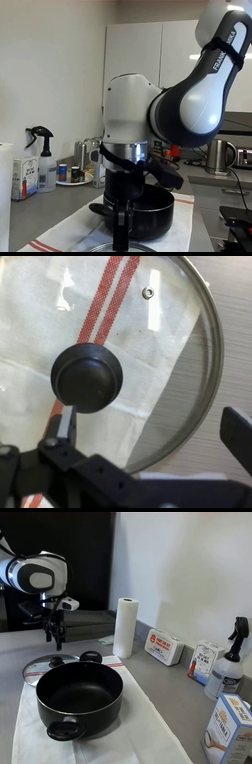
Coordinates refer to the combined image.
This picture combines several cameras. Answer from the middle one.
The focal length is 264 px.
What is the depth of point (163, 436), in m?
0.279
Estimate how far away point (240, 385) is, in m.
0.265
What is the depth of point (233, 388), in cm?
26.6
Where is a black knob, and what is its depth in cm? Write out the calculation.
Pixel: (87, 376)
Edge pixels: (63, 404), (109, 350)
Size in pixels = √((109 - 63)² + (404 - 350)²) = 71 px
Real size ≈ 5.4 cm
Depth = focal length · real size / size in pixels = 264 · 5.4 / 71 = 20.1 cm
